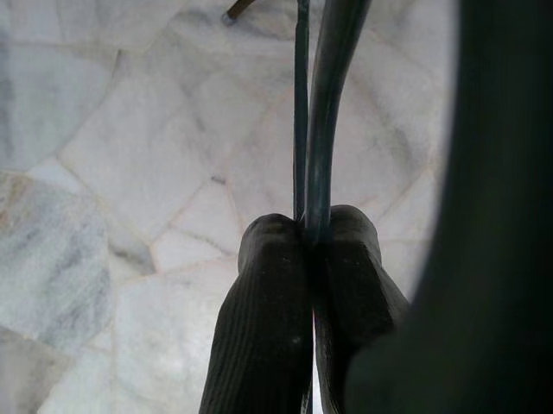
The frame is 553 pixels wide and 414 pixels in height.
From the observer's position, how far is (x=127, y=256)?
0.737 metres

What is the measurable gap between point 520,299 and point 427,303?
1.7 centimetres

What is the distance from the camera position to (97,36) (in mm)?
820

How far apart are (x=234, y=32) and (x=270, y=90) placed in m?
0.163

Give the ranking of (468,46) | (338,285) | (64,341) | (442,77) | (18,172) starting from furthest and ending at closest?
(18,172) > (64,341) > (442,77) > (468,46) > (338,285)

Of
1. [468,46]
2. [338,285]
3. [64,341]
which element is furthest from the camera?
[64,341]

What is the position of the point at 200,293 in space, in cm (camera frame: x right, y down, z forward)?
(-14.8, 17.4, 70.4)

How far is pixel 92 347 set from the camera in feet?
2.398

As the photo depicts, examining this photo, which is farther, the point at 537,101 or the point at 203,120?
the point at 203,120

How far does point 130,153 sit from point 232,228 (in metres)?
0.286

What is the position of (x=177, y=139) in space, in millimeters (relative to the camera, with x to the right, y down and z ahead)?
(-207, -146, 746)

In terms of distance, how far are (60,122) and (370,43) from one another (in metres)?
0.712

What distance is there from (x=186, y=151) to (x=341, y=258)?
71.3cm

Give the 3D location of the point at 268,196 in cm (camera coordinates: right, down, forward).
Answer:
(-1.3, -2.2, 70.0)

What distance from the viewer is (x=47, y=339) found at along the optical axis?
0.748m

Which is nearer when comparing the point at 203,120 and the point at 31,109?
the point at 203,120

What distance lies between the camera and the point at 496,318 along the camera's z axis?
62 mm

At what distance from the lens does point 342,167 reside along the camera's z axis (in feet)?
2.247

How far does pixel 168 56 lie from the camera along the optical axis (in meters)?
0.776

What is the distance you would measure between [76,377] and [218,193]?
0.488m

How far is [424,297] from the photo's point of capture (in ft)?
0.249

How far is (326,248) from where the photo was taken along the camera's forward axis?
71mm

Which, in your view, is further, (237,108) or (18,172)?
(18,172)
